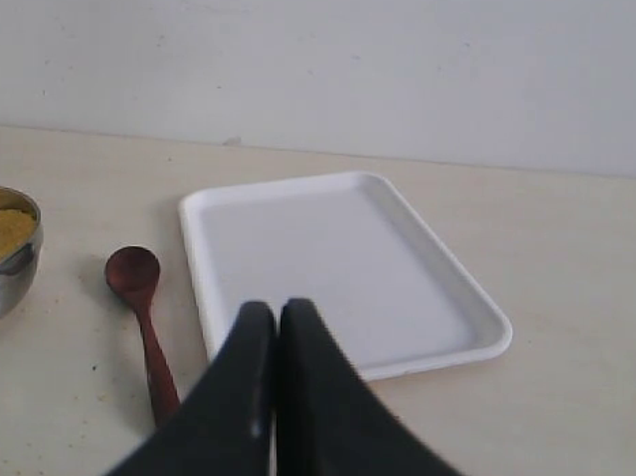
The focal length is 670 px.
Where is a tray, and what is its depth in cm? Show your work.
Pixel: (337, 238)
Opposite edges: (196, 295), (459, 263)
Apparent span = √((459 - 196)² + (295 - 263)²) = 265 px
Actual span ≈ 20.1 cm
Distance = focal length × actual span / apparent span = 670 × 20.1 / 265 = 50.8 cm
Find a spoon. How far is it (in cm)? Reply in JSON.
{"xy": [131, 268], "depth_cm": 50.4}
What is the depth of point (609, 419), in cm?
38.8
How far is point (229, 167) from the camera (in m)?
0.691
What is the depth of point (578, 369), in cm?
42.5
